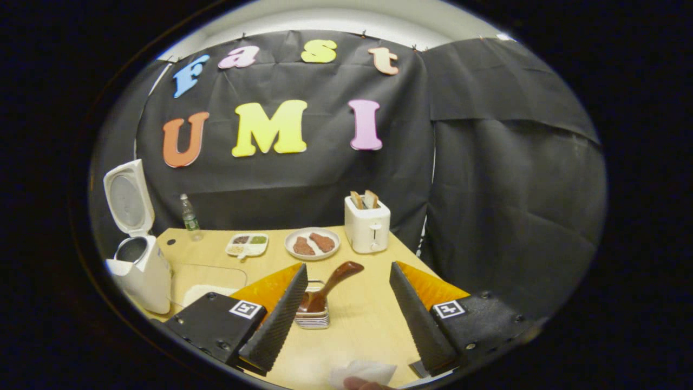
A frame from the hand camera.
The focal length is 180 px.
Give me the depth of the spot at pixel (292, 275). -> 11.7cm
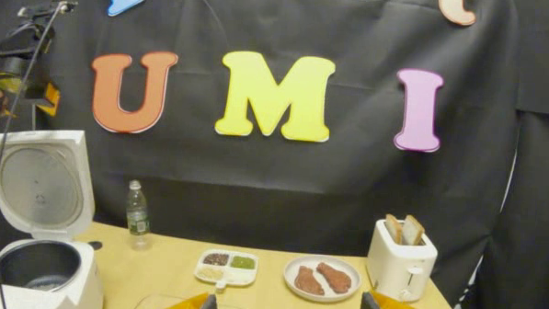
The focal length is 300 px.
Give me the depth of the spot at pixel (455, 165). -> 88.3cm
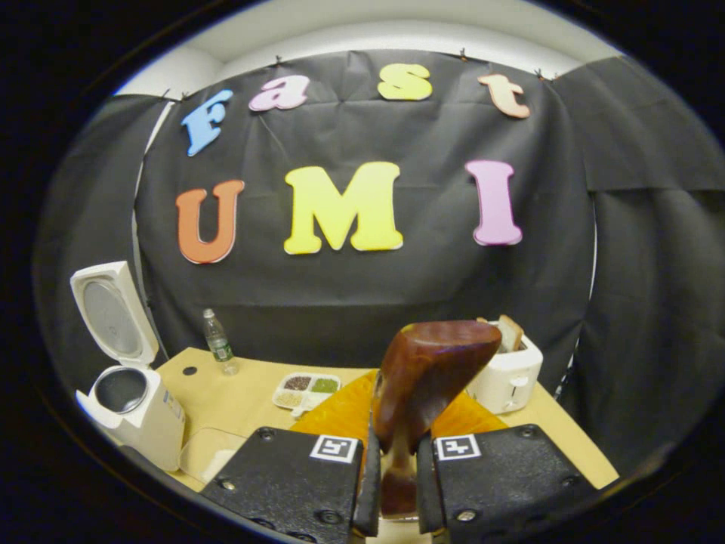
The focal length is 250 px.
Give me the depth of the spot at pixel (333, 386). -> 54.6cm
